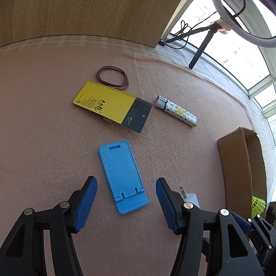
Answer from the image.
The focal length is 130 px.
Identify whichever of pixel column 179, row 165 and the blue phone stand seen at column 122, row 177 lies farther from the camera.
pixel column 179, row 165
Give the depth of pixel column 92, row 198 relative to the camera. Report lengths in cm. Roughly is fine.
9 centimeters
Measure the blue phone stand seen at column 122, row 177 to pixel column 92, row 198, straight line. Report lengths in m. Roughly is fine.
0.05 meters
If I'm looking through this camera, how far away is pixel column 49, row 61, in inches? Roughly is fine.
6 inches
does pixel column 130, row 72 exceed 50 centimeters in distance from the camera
no
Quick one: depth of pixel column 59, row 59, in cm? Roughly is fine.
16 centimeters
